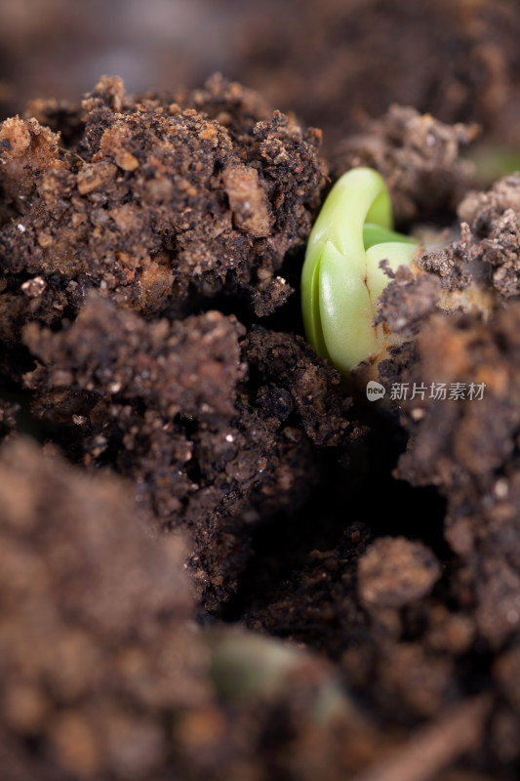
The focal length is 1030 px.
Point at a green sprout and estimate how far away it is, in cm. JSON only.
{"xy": [350, 269], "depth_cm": 5.6}
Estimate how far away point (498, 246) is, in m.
0.06
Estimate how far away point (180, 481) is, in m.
0.05
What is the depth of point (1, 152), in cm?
5.4
